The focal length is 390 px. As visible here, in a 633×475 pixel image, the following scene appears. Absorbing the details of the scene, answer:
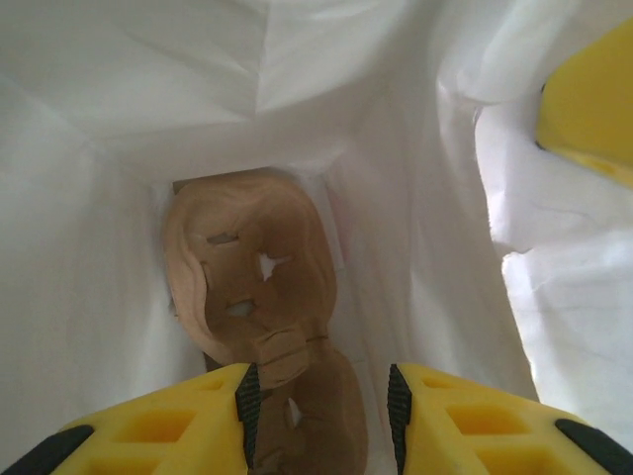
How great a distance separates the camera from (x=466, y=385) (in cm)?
7.6

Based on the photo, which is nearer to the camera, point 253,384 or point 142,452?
point 142,452

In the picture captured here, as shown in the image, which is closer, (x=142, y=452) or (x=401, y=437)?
(x=142, y=452)

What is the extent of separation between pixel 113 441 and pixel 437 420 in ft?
0.168

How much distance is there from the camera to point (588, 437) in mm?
58

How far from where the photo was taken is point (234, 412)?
0.072 m

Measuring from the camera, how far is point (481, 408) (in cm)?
7.0

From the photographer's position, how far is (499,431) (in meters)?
0.068

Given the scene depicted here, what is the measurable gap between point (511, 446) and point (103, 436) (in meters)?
0.062

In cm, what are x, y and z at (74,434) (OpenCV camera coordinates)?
(-3.8, 3.1, 6.0)

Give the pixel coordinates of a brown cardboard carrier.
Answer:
[251,287]

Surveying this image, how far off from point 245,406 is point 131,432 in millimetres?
24

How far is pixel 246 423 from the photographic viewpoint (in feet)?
0.268

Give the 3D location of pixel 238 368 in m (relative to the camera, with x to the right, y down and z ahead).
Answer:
(-0.017, 0.029, 0.086)

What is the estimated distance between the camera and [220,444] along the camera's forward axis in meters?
0.063

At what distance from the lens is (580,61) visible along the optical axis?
68 millimetres
